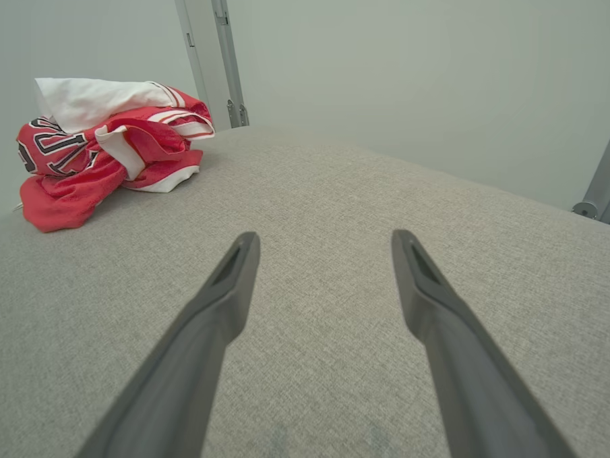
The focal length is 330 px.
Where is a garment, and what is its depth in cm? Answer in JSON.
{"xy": [132, 153], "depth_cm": 33.9}
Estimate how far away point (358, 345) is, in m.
0.195
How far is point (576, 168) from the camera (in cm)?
51.1
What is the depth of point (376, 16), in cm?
60.5
